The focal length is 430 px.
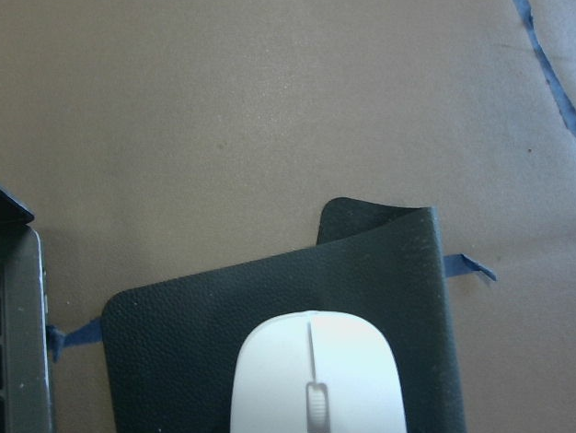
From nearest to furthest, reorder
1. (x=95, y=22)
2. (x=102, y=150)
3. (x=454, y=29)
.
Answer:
(x=102, y=150) → (x=95, y=22) → (x=454, y=29)

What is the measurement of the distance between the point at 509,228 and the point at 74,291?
0.20 m

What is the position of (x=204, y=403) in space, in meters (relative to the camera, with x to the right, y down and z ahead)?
(-0.032, 0.073, 0.166)

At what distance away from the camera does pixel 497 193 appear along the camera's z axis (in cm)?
21.7

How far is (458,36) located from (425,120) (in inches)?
2.49

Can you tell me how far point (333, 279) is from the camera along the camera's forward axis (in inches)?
7.28

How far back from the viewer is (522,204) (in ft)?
0.71

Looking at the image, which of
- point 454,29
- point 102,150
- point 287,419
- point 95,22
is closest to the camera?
point 287,419

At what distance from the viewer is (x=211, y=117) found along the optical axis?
0.691 feet

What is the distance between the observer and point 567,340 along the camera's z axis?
0.20 metres

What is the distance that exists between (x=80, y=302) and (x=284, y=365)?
93 mm

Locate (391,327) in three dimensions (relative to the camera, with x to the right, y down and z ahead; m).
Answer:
(0.043, 0.046, 0.176)

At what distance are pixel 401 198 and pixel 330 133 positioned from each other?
4.8 cm

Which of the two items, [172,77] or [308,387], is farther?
[172,77]

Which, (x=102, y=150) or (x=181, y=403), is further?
(x=102, y=150)

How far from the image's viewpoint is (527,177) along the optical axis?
0.22m

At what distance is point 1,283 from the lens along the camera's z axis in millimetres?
165

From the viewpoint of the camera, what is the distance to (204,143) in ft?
0.68

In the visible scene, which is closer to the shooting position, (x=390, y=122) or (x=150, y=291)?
(x=150, y=291)

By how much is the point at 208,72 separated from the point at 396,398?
6.79 inches

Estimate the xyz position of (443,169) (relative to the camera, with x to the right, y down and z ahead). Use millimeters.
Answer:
(79, -24, 218)

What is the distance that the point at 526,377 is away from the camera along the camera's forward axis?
18.9 cm

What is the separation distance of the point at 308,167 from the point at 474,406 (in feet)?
0.42
